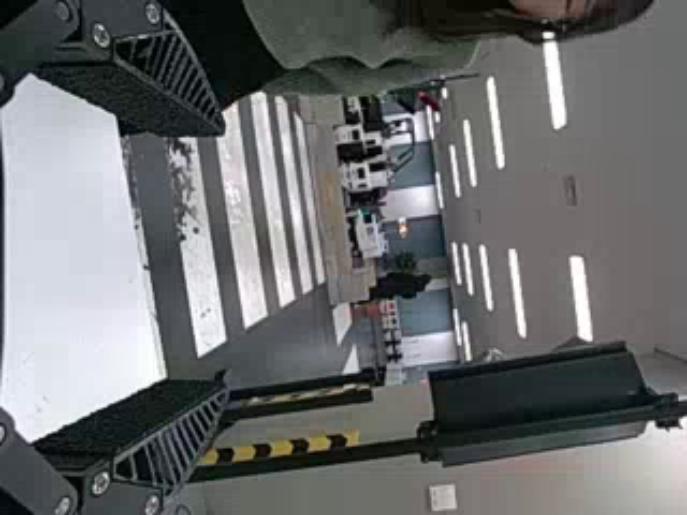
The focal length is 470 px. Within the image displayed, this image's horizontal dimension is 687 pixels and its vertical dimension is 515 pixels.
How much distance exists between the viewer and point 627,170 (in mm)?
2917

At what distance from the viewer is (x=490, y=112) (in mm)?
6451

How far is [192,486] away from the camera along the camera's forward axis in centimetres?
231.3

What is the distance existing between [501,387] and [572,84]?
10.128 feet

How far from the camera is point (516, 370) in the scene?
1.566m

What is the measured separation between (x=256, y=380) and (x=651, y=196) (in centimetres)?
288.7

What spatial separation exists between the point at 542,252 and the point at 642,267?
7.030 ft

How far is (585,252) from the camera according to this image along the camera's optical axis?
3802mm

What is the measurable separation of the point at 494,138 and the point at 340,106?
7.546 ft

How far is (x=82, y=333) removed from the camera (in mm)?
581

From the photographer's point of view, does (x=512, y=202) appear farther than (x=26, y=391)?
Yes

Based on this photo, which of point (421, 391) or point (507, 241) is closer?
point (421, 391)

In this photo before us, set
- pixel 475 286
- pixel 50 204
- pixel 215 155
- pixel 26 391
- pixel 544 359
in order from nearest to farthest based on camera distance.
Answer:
pixel 26 391 < pixel 50 204 < pixel 544 359 < pixel 215 155 < pixel 475 286

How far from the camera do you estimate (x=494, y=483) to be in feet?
7.271

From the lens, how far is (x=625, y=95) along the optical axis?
2.818 meters

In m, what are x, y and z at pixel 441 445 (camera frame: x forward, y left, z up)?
(1.458, -0.312, -0.598)

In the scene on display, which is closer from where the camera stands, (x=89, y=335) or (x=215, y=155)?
(x=89, y=335)

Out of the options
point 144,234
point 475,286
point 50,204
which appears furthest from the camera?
point 475,286

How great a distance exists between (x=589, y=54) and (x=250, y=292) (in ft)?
10.054

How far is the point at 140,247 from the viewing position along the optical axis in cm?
216.1

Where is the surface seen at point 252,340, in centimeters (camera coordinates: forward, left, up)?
(340.3, 63.6, -58.7)

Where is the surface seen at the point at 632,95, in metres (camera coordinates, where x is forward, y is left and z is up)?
(2.739, -1.817, 1.025)

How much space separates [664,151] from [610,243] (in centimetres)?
98.2
